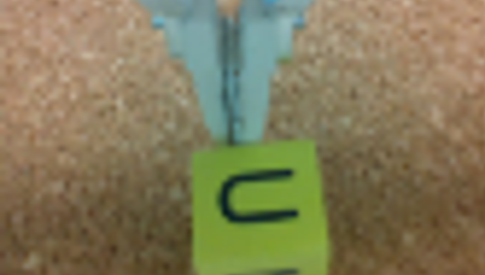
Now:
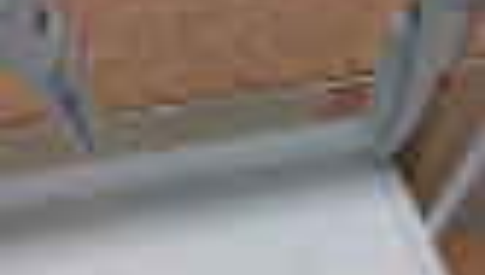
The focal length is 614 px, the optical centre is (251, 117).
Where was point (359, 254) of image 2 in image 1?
out of view
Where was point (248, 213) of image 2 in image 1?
out of view
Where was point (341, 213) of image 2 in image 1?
out of view
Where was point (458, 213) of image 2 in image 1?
out of view
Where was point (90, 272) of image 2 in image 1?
out of view
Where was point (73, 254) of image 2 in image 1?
out of view
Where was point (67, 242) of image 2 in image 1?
out of view
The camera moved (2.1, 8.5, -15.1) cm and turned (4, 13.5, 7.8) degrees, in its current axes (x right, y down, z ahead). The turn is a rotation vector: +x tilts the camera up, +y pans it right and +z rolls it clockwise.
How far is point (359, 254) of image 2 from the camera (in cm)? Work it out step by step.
In image 1: out of view, so can't triangulate
Depth ≈ 40.3 cm
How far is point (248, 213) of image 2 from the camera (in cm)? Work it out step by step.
In image 1: out of view, so can't triangulate
Depth ≈ 41.5 cm
